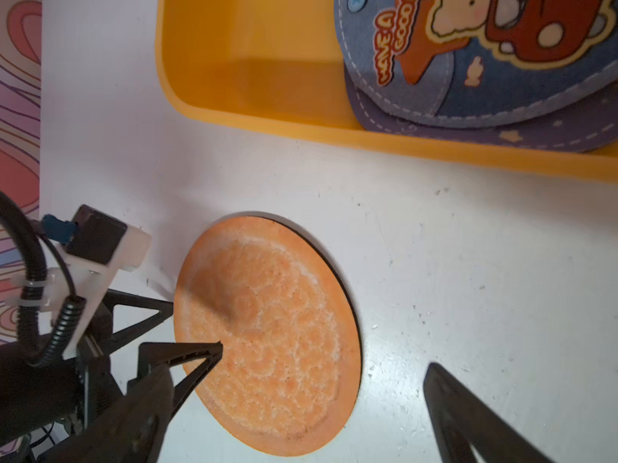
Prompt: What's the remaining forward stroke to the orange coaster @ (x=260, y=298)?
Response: 13.5 cm

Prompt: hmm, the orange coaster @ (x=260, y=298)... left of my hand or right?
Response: left

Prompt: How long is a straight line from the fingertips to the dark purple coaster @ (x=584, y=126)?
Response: 17.5 cm

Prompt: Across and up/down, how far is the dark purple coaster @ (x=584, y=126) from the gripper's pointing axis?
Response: right by 13.9 cm, up by 7.4 cm

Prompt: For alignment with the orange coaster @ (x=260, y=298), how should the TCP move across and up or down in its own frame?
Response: left by 4.4 cm, down by 7.8 cm

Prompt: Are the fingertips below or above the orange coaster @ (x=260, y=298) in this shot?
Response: below

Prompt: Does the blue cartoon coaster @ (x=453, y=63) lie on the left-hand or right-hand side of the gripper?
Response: right

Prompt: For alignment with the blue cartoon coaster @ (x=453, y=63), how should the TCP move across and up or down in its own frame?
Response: right by 8.4 cm, up by 10.2 cm

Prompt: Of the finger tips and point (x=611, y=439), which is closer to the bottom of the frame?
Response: point (x=611, y=439)

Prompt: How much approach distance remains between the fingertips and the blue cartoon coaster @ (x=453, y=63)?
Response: 11.1 cm

